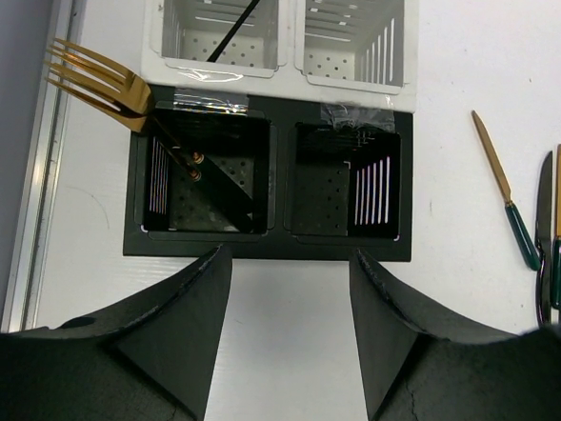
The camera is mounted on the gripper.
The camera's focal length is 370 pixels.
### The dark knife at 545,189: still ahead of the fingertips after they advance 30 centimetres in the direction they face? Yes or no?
No

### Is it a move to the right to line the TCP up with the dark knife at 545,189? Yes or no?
Yes

